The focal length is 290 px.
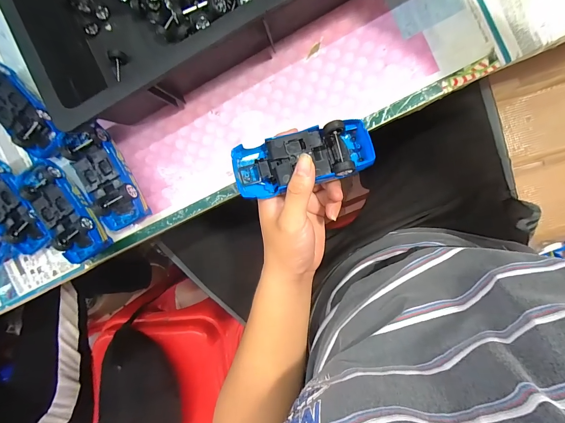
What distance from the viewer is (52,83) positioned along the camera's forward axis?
296 millimetres

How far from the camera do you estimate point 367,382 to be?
22.7cm

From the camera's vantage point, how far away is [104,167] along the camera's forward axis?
0.351 meters

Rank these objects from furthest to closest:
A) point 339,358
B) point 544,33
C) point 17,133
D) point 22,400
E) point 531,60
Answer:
point 22,400
point 531,60
point 17,133
point 544,33
point 339,358

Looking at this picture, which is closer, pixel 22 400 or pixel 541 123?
pixel 541 123

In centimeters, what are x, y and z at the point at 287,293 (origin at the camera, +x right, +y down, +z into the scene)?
(0.5, 8.3, 29.6)

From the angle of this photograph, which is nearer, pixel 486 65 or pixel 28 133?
pixel 486 65

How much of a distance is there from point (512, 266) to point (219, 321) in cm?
55.2

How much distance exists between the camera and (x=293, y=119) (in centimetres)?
35.1

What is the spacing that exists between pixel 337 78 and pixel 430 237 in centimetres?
22.6

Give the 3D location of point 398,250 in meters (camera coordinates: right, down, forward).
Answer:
(0.143, 0.048, 0.360)

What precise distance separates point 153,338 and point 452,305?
55.9 centimetres

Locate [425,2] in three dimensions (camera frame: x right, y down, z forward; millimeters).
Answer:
(158, -232, 325)

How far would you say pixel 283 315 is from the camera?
0.303 metres

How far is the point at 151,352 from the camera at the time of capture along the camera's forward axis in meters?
0.606

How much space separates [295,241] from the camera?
0.864 ft

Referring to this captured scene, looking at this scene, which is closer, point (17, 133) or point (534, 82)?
point (17, 133)

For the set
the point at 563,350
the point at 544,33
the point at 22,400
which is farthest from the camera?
the point at 22,400

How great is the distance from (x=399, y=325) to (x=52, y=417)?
81.7 cm

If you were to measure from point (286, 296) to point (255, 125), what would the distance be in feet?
0.664

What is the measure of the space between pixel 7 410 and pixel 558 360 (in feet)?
3.403

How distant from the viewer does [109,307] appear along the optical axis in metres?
1.116

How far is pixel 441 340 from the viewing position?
239 millimetres
